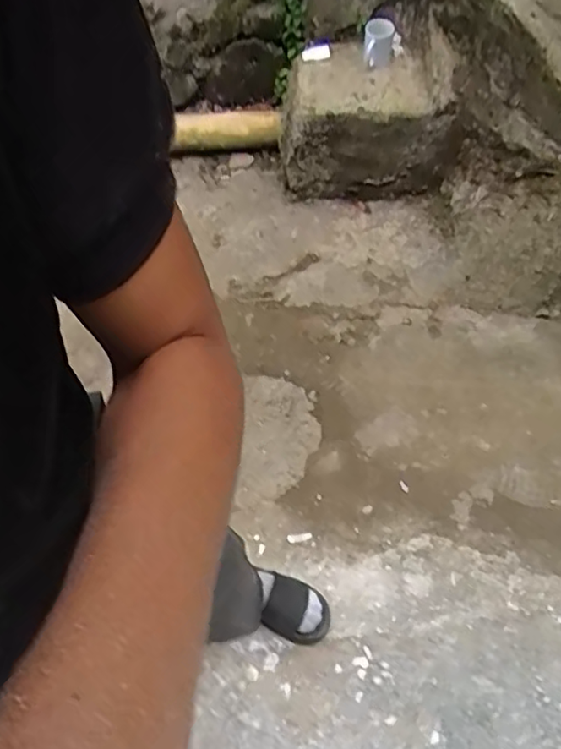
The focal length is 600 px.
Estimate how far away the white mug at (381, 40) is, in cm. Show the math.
Opposite edges: (380, 18), (377, 68)
Actual size ≈ 14.3 cm
Size in pixels = √((380 - 377)² + (68 - 18)²) = 50 px
Distance = focal length × actual size / size in pixels = 600 × 14.3 / 50 = 171.6 cm
